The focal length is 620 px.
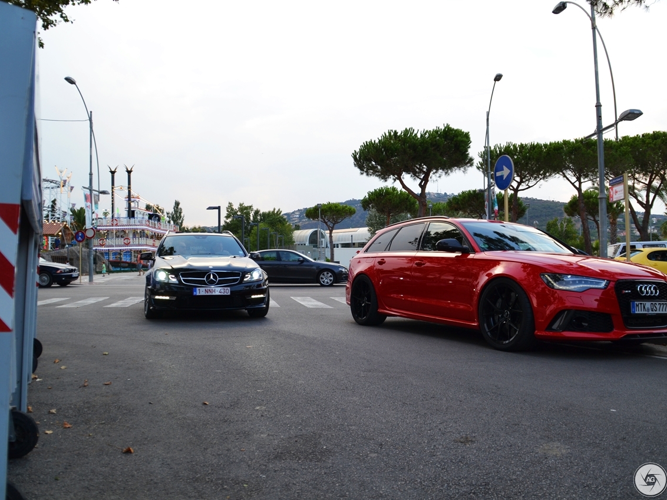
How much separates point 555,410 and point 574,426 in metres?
0.38

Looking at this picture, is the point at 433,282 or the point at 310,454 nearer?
the point at 310,454

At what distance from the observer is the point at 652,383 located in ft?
16.3

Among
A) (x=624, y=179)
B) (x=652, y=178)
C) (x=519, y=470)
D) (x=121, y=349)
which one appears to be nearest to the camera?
(x=519, y=470)

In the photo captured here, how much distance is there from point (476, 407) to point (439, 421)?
0.48m

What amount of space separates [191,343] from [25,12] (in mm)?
5414

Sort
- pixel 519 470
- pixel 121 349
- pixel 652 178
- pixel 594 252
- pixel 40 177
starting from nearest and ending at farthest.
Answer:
pixel 519 470, pixel 40 177, pixel 121 349, pixel 652 178, pixel 594 252

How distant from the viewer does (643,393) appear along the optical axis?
15.0 ft

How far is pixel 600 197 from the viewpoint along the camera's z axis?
17999 millimetres

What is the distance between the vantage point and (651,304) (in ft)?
20.5

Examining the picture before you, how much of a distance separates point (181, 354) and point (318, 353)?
144cm

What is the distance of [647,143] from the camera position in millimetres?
39113

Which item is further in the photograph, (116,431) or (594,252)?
(594,252)

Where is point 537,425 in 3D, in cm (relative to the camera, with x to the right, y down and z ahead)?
(124, 106, 371)

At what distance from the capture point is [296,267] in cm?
2364

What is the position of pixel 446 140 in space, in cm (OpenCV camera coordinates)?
(749, -723, 4057)

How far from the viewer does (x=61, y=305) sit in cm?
1351

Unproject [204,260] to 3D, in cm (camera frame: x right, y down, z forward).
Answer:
(-213, 16, 1018)

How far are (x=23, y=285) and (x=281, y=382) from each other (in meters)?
2.21

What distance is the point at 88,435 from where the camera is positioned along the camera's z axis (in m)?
3.65

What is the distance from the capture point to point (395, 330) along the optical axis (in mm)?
8667

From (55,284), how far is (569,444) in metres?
28.2

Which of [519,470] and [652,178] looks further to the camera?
[652,178]
